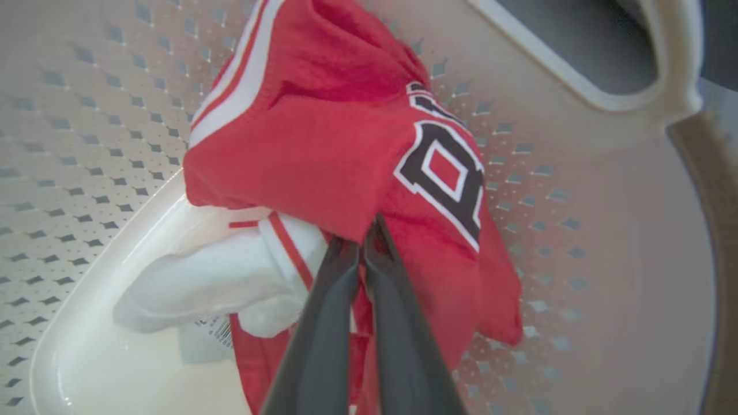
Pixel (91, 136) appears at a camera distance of 13 centimeters.
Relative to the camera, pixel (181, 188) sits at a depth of 19 centimeters.
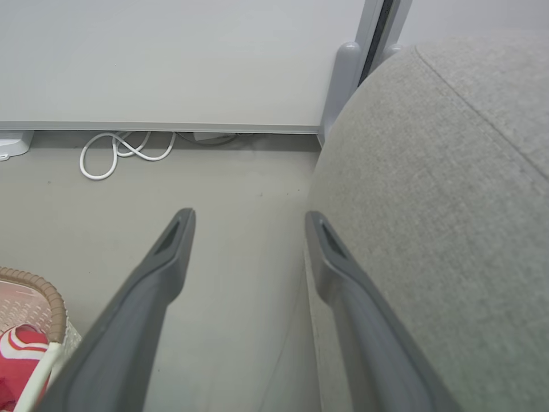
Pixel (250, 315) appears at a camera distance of 39 centimeters.
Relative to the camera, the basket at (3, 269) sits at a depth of 24 centimeters.
